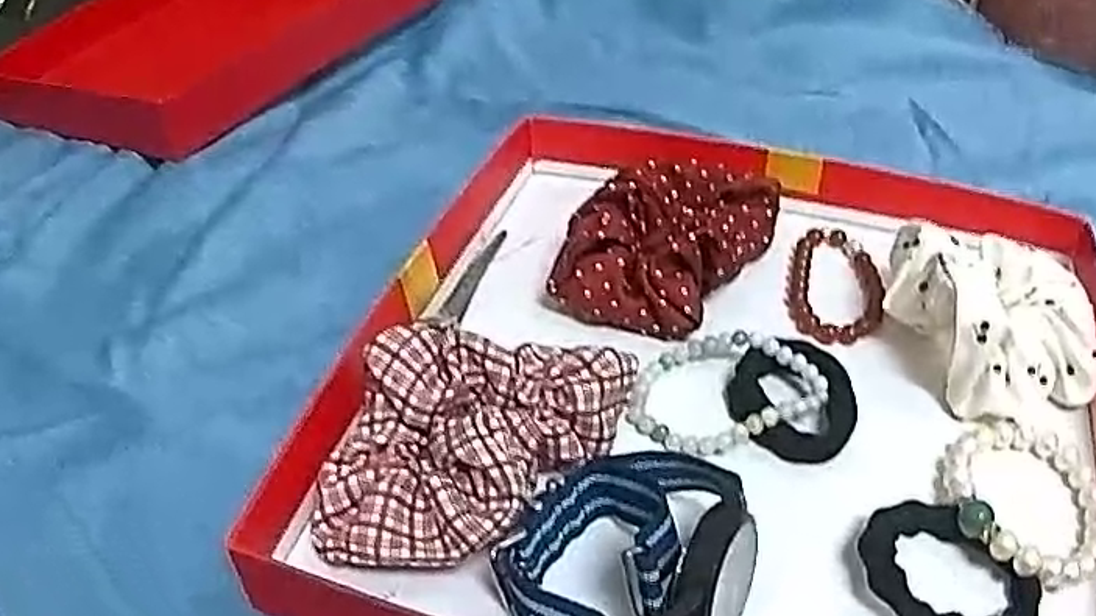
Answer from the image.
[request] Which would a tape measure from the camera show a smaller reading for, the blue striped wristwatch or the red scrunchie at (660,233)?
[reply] The blue striped wristwatch.
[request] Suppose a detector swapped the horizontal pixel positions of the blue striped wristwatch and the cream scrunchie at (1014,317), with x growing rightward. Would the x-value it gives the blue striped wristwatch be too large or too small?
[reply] Too large.
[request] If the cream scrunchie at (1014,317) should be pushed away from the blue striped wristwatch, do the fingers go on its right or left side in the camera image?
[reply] Left.
